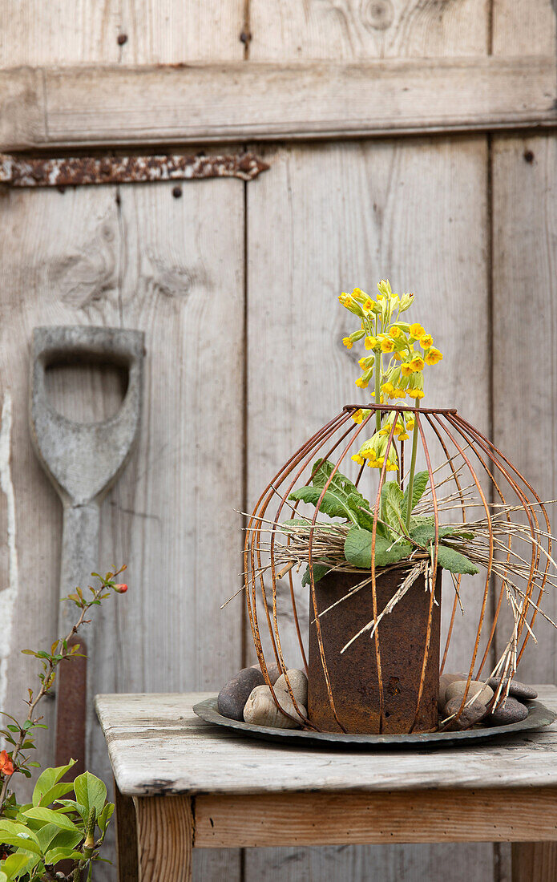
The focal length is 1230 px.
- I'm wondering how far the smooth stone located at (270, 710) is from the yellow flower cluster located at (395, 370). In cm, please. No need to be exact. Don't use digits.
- twenty-nine centimetres
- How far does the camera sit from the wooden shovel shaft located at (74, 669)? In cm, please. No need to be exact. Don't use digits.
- one hundred twenty-one centimetres
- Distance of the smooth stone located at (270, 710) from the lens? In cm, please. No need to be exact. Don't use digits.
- ninety-seven centimetres
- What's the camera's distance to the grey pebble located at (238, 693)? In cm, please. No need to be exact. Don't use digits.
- one hundred one centimetres
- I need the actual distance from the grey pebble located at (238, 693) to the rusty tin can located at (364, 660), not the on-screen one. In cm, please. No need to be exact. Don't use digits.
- twelve centimetres
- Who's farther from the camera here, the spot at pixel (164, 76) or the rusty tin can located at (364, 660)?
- the spot at pixel (164, 76)
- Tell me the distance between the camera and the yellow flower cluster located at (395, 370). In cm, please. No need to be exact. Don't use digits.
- ninety-eight centimetres
